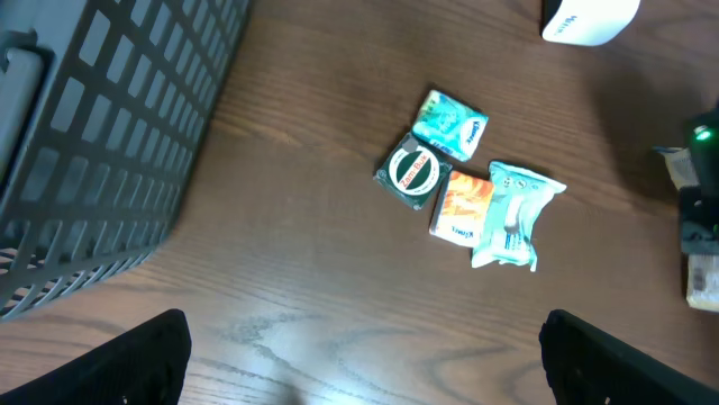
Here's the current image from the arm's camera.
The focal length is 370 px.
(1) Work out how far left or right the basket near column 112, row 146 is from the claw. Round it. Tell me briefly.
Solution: Should be 6 inches left.
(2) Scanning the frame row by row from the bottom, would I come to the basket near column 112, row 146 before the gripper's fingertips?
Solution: No.
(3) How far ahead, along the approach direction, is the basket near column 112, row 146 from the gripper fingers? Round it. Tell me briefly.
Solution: 6 inches ahead.
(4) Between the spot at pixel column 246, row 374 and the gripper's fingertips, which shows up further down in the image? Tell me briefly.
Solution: In the image, the spot at pixel column 246, row 374 appears further down.
